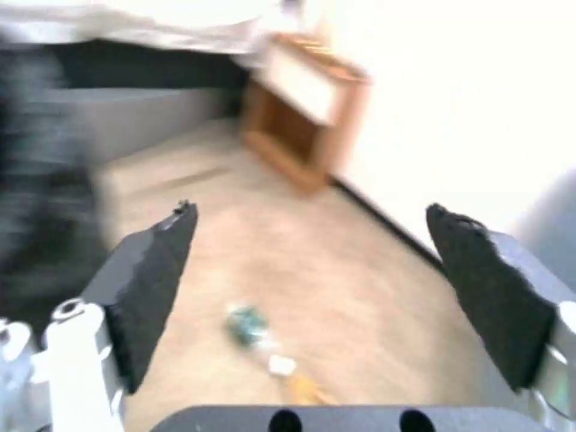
the bottle near (249, 324) to the point at (301, 215) dist: 0.59 m
the bottle near (249, 324) depth from viewpoint: 0.69 m
nearer to lens (the point at (286, 108) / the point at (454, 98)): the point at (454, 98)
distance between the point at (219, 101) and the point at (454, 98): 1.08 m
lens-to-point at (219, 101) distance: 1.47 m
point-to-point distance the point at (519, 53)–the point at (286, 108): 1.02 m
spatial distance the point at (297, 94) to the point at (533, 130): 0.93 m
